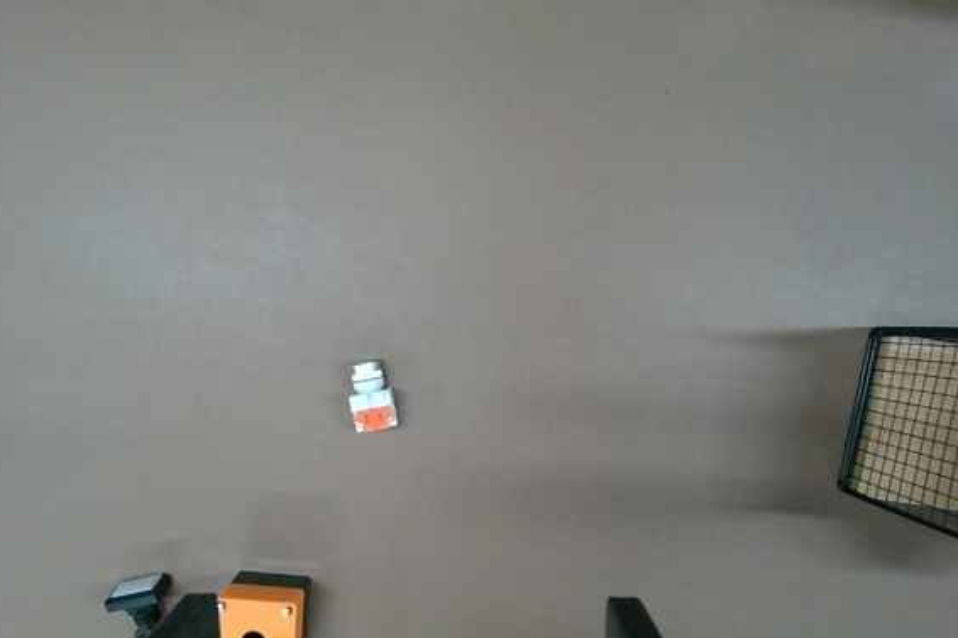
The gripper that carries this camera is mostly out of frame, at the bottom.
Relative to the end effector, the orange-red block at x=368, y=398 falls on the left.
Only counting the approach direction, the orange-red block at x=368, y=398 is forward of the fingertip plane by 42 centimeters.
